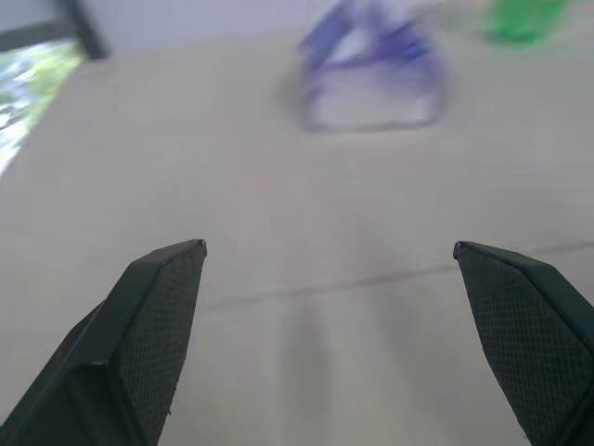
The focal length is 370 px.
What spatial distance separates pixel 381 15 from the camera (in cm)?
31.3

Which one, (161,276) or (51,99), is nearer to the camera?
(161,276)

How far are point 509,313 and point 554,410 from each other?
0.063ft

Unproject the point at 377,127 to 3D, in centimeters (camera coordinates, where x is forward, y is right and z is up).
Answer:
(29.5, 6.5, 7.8)

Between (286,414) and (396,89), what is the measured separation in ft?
0.760

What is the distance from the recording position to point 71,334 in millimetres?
62

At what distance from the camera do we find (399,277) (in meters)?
0.197

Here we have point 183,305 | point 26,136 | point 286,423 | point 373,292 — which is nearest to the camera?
point 183,305

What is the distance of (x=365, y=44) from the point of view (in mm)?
282

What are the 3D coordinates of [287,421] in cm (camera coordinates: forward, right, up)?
(15.6, -0.4, -8.5)

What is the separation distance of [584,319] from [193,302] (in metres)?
0.081

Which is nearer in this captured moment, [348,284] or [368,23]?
[348,284]

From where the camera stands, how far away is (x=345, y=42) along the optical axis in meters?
0.288

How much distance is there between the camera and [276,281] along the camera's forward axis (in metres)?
0.211

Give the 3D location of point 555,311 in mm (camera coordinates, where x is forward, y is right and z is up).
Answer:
(64, 46, -16)

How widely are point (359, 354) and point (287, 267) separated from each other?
2.66 inches

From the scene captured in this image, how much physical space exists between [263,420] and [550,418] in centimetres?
12.0

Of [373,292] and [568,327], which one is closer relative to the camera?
[568,327]

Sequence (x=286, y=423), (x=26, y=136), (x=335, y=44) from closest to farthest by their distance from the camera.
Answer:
(x=286, y=423) < (x=335, y=44) < (x=26, y=136)

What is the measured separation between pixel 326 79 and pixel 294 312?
17.8 centimetres

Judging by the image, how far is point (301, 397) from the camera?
163mm

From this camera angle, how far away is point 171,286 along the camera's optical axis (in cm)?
7.6

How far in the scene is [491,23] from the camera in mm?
368
